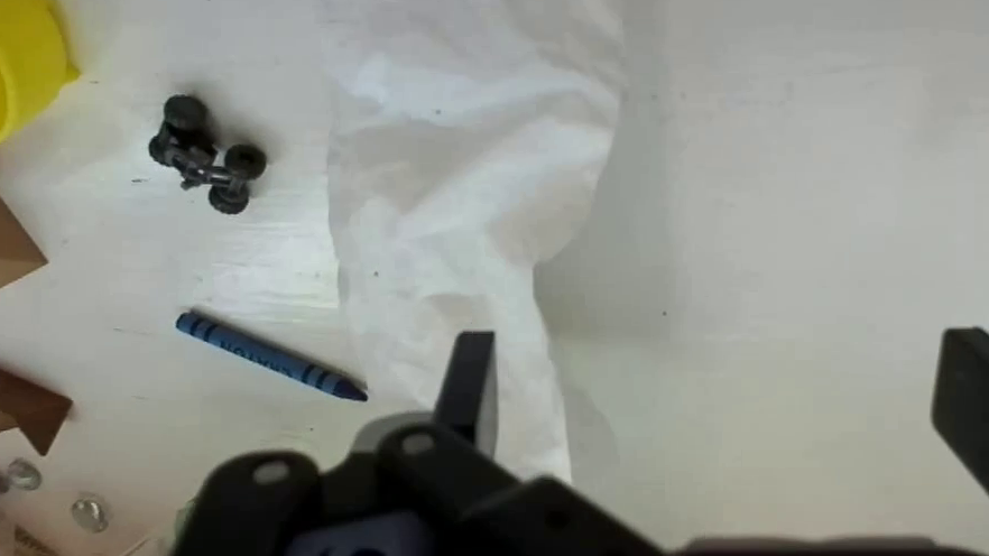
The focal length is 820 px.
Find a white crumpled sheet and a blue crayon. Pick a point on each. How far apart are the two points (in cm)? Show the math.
White crumpled sheet: at (473, 109), depth ≈ 22.0 cm
Blue crayon: at (270, 357), depth ≈ 33.9 cm
Gap across the image ≈ 12.7 cm
Depth gap = 33.9 − 22.0 = 11.9 cm
Distance = √(gap across the image² + depth gap²) = √(12.7² + 11.9²) = 17.4 cm
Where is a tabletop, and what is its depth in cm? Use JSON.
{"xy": [852, 177], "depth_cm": 22.6}
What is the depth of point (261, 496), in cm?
10.1
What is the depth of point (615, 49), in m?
0.219
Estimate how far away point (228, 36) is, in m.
0.269
